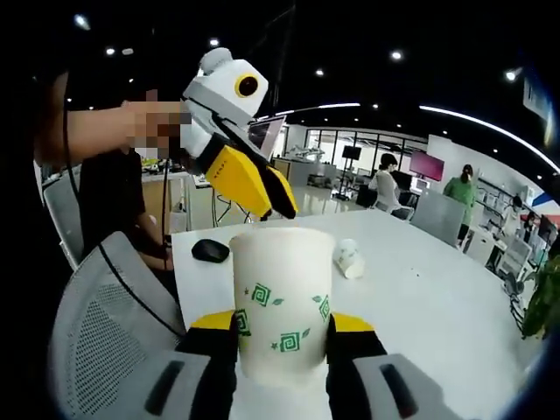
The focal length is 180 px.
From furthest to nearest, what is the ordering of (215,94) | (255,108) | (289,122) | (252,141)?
(289,122)
(252,141)
(255,108)
(215,94)

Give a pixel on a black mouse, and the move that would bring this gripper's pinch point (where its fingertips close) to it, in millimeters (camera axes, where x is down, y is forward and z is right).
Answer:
(210, 251), offset (9, 289, -181)

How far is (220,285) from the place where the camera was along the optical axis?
0.348m

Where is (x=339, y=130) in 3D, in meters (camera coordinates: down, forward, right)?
(-2.914, 4.984, 1.788)

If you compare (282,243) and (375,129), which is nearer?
(282,243)

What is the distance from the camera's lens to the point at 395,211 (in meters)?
1.978

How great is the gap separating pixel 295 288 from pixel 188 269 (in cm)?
37.3

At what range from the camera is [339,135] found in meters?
5.014

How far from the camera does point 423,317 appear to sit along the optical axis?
0.934 feet

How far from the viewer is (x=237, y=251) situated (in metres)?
0.095

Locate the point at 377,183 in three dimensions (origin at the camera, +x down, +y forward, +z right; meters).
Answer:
(-0.535, 2.106, 1.240)

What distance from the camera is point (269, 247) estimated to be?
0.084m

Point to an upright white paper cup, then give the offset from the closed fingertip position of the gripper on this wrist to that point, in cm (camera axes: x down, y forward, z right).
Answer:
(282,302), offset (-2.0, -4.8, -1.1)

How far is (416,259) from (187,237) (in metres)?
0.789

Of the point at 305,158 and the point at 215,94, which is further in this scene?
the point at 305,158

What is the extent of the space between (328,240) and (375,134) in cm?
593.7

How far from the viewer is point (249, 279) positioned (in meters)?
0.086

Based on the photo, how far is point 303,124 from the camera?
5.331m

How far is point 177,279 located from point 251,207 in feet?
1.074

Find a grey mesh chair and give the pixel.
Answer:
(101, 328)
